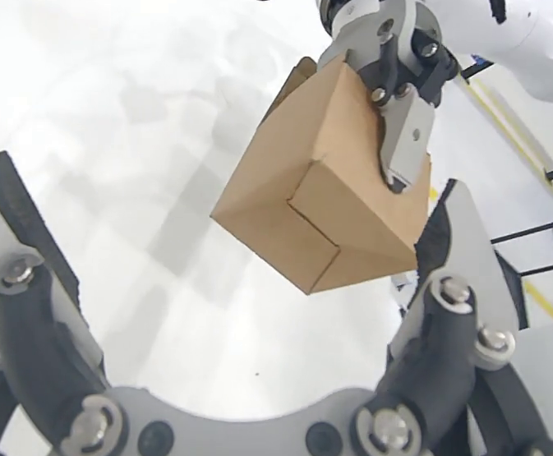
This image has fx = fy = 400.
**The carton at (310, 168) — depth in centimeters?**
16.1 cm

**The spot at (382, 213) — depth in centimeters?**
17.8 cm

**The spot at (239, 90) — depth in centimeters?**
41.6 cm

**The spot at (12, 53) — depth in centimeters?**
25.0 cm

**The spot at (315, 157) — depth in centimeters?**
15.9 cm

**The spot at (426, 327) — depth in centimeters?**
8.6 cm

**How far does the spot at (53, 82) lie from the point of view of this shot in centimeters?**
26.8 cm

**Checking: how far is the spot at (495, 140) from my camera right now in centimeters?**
313.3 cm

